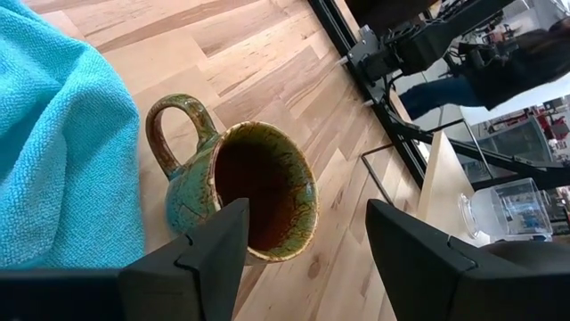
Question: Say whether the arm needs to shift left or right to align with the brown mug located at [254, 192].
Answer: Left.

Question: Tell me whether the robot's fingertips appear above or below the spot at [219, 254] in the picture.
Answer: Above.

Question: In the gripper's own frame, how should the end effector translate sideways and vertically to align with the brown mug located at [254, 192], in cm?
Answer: Left by 4.1 cm / down by 6.2 cm.

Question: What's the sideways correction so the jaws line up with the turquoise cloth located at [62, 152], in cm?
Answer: Left by 16.8 cm.

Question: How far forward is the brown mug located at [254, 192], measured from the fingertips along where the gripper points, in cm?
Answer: 14.7 cm.

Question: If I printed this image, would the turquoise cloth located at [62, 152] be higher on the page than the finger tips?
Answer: Yes.

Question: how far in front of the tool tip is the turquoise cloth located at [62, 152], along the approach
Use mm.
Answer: 94 mm.

